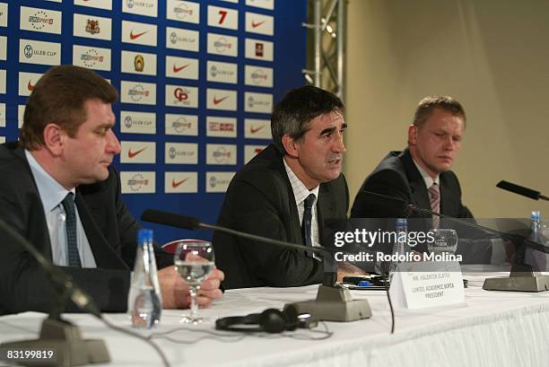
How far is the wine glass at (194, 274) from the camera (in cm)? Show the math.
Edge pixels: (192, 241), (199, 323)
Real span across the line of sight ~ 19.5 cm
Apparent span = sqrt((199 - 192)**2 + (323 - 241)**2) = 82 px
Focal length ~ 840 px
Depth = focal length * real span / apparent span = 840 * 19.5 / 82 = 199.8 cm
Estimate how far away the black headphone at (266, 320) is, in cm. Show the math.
Edge pixels: (215, 329), (310, 314)
Real span across the line of sight ~ 21.1 cm
Apparent span = sqrt((310 - 215)**2 + (329 - 314)**2) = 96 px
Depth = focal length * real span / apparent span = 840 * 21.1 / 96 = 184.6 cm
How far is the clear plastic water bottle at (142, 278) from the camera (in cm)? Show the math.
Edge pixels: (148, 229), (144, 328)
Real span across the line of sight ~ 21.9 cm
Apparent span = sqrt((148 - 144)**2 + (328 - 229)**2) = 99 px
Depth = focal length * real span / apparent span = 840 * 21.9 / 99 = 185.8 cm
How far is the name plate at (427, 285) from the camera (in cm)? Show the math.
Edge pixels: (389, 287), (463, 283)
Real span across the line of sight ~ 19.9 cm
Apparent span = sqrt((463 - 389)**2 + (287 - 283)**2) = 74 px
Depth = focal length * real span / apparent span = 840 * 19.9 / 74 = 225.9 cm
